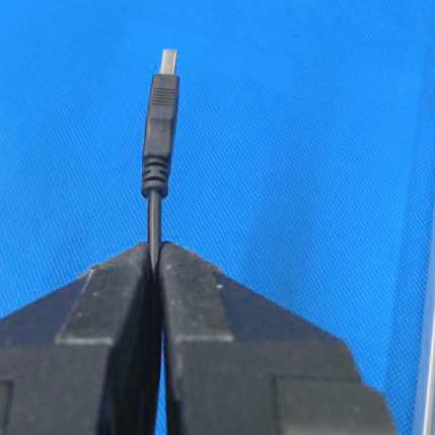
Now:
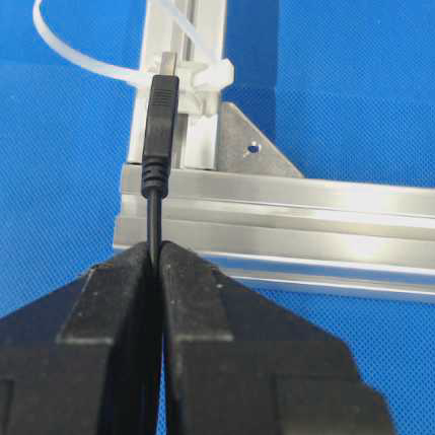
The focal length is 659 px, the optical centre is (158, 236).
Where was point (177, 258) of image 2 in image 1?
on the gripper
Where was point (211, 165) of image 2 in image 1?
out of view
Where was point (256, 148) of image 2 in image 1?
out of view
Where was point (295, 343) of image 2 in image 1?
on the gripper
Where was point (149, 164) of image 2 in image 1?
moved
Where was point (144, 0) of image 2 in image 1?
out of view
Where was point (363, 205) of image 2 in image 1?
out of view
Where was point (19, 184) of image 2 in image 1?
out of view
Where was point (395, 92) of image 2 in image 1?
out of view
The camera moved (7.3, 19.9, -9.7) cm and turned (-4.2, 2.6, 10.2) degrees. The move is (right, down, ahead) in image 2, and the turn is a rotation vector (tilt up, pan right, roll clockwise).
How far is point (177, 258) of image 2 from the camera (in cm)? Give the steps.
In image 1: it moves with the camera, so can't triangulate
Estimated depth ≈ 13.4 cm
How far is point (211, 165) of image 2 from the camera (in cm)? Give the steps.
In image 1: out of view, so can't triangulate
Estimated depth ≈ 21.5 cm
